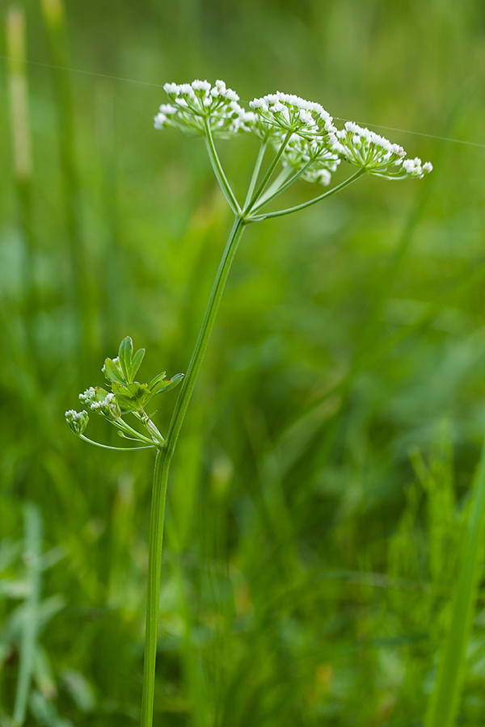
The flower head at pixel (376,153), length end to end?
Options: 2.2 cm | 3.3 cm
2.2 cm
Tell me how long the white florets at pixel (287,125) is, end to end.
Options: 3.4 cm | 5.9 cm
5.9 cm
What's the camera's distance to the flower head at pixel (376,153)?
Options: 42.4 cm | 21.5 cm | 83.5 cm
21.5 cm
